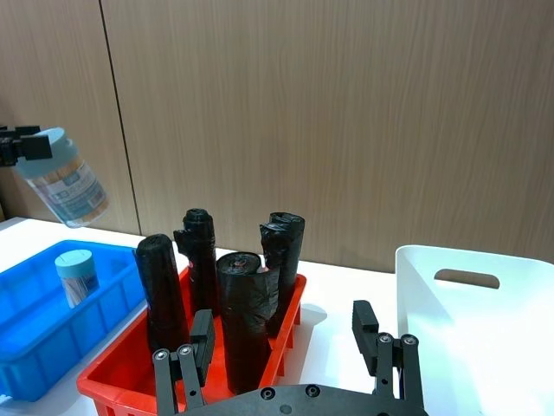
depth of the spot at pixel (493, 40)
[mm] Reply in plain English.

The spot at pixel (493, 40) sits 452 millimeters from the camera.

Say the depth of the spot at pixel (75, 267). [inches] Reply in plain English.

The spot at pixel (75, 267) lies at roughly 19.1 inches from the camera.

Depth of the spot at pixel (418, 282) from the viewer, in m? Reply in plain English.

The estimated depth of the spot at pixel (418, 282) from the camera is 0.474 meters.

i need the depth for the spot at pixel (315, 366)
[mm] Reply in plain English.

Looking through the camera, the spot at pixel (315, 366) is about 421 millimeters away.

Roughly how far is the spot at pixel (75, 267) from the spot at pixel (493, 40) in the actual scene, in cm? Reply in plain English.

A string stretched from the spot at pixel (75, 267) to the spot at pixel (493, 40) would measure 65.7 centimeters.

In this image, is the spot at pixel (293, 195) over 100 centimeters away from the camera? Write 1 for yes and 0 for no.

0

